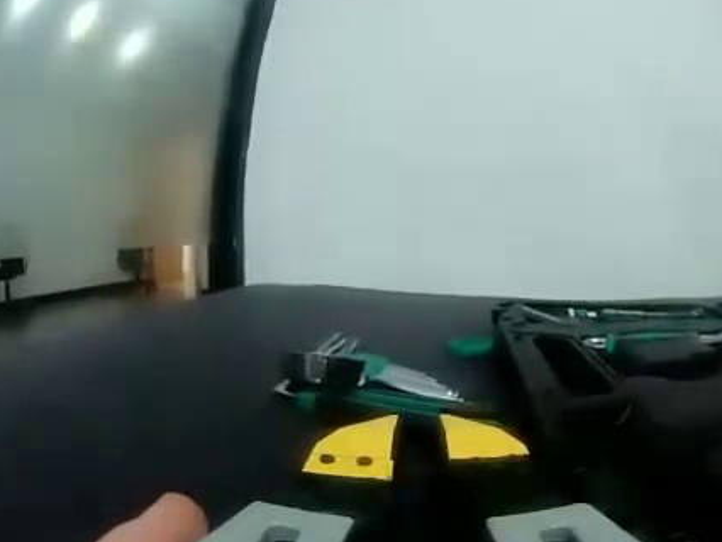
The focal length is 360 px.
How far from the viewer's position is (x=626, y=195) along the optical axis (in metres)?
0.508

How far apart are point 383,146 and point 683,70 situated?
0.671 m

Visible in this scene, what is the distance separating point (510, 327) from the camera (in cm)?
24.2

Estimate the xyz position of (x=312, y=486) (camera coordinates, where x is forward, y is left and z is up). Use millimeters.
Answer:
(76, 14, -52)

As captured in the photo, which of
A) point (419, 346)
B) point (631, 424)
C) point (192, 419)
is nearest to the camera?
point (631, 424)

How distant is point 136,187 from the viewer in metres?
0.487

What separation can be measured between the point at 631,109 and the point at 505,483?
71.6 cm

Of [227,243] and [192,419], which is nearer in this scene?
[192,419]

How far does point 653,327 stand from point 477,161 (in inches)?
17.01

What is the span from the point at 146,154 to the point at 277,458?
54.4 cm

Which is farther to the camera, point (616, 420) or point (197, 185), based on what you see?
point (197, 185)

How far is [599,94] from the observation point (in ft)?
1.635

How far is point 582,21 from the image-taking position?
483 mm

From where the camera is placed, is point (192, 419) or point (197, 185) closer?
point (192, 419)

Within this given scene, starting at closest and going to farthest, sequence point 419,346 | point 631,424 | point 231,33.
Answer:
1. point 631,424
2. point 419,346
3. point 231,33

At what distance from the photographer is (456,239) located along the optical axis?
1.992 ft

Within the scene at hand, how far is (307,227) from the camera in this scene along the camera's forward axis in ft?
2.231

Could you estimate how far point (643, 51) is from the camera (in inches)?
17.75

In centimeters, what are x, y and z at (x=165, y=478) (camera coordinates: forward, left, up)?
(12.8, 9.6, -9.4)

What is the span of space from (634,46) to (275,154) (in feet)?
2.540

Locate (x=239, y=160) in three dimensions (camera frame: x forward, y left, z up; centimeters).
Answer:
(69.0, 25.7, 22.2)

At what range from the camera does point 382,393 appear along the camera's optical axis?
19.7 centimetres

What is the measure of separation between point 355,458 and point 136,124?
1.930 feet
